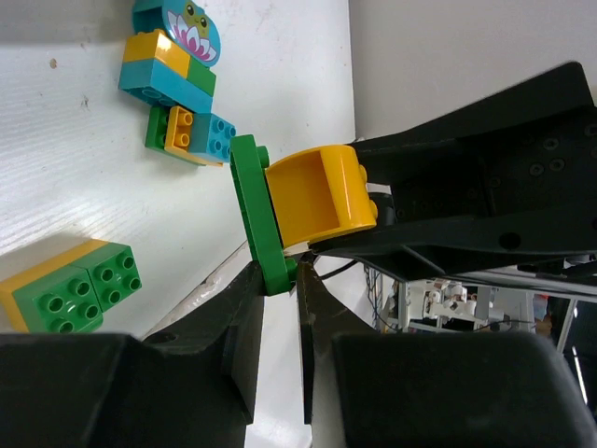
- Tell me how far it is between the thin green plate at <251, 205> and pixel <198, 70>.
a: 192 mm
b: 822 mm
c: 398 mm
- a: 192 mm
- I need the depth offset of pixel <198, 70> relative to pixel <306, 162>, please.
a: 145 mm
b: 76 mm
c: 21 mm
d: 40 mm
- a: 145 mm
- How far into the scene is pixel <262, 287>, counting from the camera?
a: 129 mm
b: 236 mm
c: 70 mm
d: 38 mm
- a: 129 mm
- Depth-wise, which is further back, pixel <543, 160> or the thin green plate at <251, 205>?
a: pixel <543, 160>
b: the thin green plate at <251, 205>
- a: pixel <543, 160>
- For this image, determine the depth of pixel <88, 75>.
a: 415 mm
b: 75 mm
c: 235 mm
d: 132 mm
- c: 235 mm
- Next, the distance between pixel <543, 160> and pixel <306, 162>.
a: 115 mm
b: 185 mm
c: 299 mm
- a: 115 mm
